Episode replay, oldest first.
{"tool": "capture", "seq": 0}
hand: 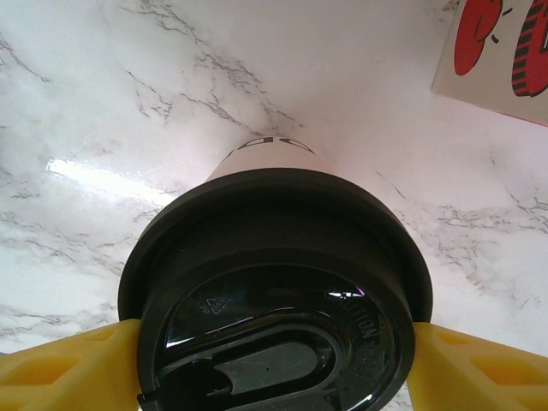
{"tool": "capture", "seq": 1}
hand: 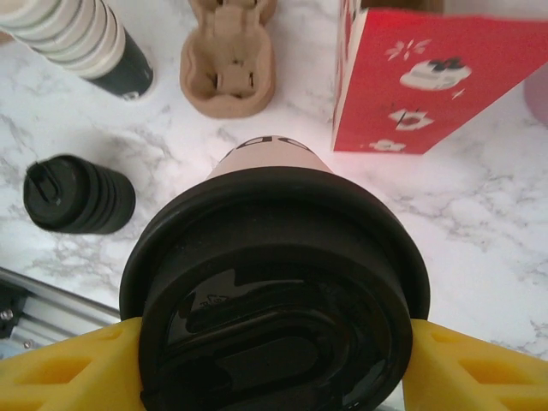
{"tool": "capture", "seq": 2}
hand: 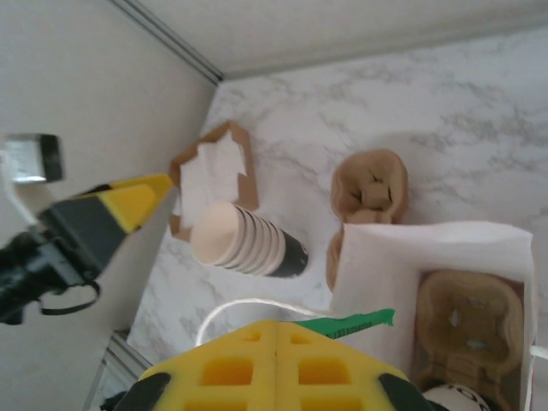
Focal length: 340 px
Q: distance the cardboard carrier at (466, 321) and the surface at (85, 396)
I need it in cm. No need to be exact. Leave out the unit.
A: 87
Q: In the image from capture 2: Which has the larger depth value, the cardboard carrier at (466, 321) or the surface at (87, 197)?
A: cardboard carrier at (466, 321)
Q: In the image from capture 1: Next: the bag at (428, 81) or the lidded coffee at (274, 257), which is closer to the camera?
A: lidded coffee
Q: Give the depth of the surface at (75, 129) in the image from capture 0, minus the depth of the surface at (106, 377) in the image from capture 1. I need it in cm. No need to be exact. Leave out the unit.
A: 11
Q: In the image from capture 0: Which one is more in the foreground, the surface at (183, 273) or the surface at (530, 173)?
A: surface at (183, 273)
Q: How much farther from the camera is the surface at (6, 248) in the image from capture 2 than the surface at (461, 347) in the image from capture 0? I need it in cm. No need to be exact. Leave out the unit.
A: 22
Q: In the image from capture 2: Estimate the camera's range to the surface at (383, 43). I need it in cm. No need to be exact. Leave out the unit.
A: 61
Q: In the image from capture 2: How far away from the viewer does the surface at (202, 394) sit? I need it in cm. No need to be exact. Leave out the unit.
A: 6
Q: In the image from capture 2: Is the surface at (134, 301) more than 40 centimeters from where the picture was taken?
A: Yes
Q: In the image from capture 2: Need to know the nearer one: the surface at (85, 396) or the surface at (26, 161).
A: surface at (26, 161)
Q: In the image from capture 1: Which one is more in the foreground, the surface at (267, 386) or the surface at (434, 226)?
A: surface at (267, 386)
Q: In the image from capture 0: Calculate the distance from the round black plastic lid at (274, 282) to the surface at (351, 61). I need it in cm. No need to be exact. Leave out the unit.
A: 14
